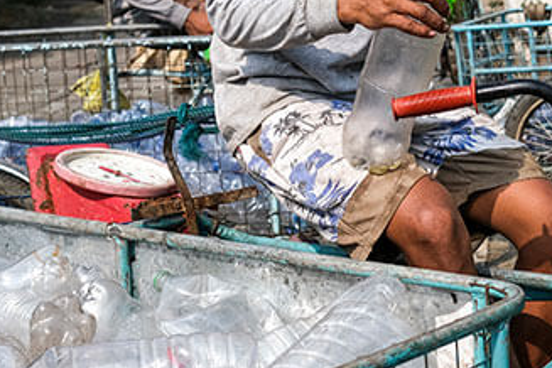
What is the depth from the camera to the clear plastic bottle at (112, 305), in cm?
287.7
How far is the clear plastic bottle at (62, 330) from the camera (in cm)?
274.8
